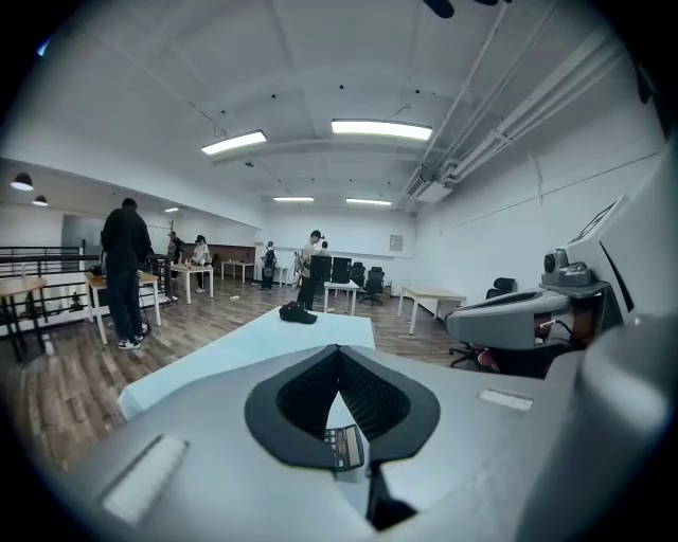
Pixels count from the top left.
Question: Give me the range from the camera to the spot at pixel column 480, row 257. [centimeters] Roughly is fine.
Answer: Close to 205cm.

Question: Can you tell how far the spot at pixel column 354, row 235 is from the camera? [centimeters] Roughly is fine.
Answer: Looks like 538cm.

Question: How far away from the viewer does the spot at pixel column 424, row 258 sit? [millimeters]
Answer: Maybe 4310mm.

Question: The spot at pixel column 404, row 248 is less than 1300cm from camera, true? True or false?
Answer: True

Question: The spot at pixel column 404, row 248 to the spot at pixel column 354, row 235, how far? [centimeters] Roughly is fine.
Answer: My estimate is 178cm.

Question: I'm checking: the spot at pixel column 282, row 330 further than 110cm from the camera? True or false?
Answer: False

